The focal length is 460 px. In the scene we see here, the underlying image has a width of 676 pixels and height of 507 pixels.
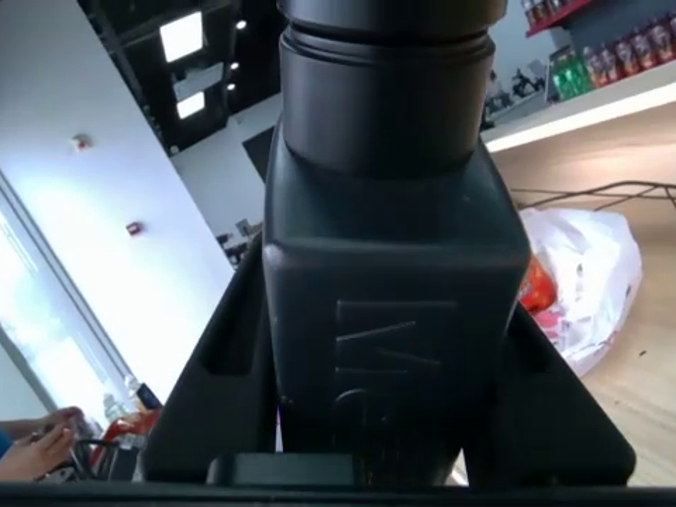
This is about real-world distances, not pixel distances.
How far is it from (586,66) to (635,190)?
1723 millimetres

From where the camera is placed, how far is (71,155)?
385.3 centimetres

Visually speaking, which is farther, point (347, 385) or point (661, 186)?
point (661, 186)

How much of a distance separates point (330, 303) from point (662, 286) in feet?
1.787

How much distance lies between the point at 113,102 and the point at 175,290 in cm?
169.4

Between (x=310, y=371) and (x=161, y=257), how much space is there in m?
4.039

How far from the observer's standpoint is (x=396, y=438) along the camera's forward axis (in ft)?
0.273

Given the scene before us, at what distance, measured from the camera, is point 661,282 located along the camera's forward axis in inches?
19.46

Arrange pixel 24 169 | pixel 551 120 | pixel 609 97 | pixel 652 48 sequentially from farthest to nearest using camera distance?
pixel 24 169 > pixel 652 48 > pixel 551 120 > pixel 609 97

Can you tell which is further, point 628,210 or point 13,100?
point 13,100

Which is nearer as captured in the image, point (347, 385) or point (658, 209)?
point (347, 385)

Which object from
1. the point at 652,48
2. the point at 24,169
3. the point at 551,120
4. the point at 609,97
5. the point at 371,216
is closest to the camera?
the point at 371,216

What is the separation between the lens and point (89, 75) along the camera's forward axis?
12.017 ft

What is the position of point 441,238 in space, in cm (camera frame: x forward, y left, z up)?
(6.2, -1.4, 0.2)

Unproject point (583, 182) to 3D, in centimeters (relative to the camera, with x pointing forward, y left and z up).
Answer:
(80.0, -42.4, 12.3)

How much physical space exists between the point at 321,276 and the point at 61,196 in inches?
169.44

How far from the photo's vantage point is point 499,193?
70 millimetres

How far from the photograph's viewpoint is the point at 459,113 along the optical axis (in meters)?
0.066

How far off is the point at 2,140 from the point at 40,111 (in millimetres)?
381

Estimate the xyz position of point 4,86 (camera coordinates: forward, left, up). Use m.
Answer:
(3.581, 2.661, 1.333)

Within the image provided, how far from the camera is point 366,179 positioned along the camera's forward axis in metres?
0.069

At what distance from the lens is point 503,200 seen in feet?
0.225

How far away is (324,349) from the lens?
2.74 inches
